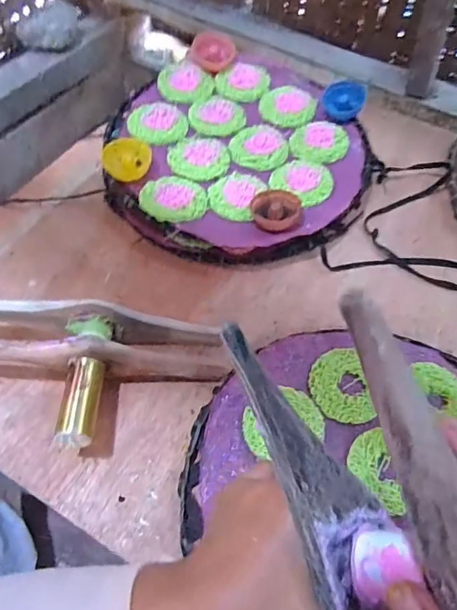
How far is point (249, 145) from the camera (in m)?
0.61
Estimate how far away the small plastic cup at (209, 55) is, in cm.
70.2
